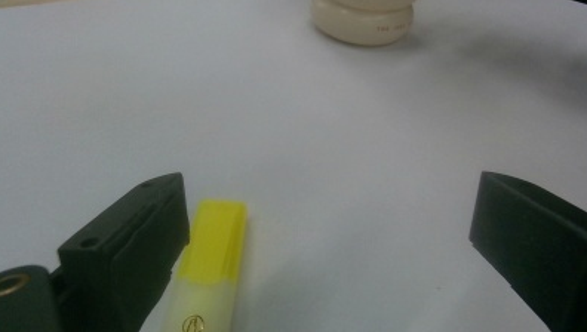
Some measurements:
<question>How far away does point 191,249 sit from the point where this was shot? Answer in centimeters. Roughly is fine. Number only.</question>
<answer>13</answer>
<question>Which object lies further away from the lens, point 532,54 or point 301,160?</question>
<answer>point 532,54</answer>
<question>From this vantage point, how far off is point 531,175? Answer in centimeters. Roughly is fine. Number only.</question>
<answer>20</answer>
